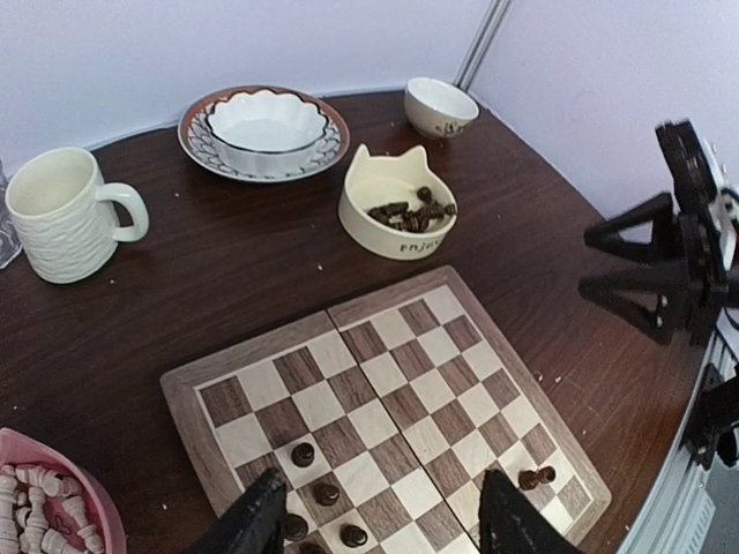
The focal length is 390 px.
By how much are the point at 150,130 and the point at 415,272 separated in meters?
0.39

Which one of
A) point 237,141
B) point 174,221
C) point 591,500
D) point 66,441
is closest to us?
point 66,441

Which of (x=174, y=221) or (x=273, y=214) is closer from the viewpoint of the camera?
(x=174, y=221)

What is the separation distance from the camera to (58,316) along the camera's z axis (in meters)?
0.26

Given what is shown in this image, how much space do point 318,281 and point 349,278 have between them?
3.1 cm

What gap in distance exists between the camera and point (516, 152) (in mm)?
637

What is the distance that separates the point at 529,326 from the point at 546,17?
23.94 inches

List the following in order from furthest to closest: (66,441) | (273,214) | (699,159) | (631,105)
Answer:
(631,105) > (273,214) > (66,441) > (699,159)

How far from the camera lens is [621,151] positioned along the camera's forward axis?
585 millimetres

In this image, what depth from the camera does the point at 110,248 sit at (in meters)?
0.30

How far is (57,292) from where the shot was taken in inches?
10.67

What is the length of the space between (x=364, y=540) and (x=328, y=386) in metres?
0.12

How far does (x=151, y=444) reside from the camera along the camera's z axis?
23.7 cm

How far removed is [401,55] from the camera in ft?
2.04

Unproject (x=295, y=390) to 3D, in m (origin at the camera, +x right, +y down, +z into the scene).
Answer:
(-0.062, 0.074, 0.271)

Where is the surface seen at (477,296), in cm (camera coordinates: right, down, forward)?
(10.5, 0.8, 40.9)

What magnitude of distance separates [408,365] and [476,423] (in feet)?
0.24

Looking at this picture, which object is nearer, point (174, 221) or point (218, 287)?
point (218, 287)

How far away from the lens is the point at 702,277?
18.6 centimetres

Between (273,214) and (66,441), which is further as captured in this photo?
(273,214)

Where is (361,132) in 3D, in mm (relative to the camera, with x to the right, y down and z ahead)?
(-26, -224, 528)

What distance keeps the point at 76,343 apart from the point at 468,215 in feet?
1.49

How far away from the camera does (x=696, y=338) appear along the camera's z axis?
0.20m
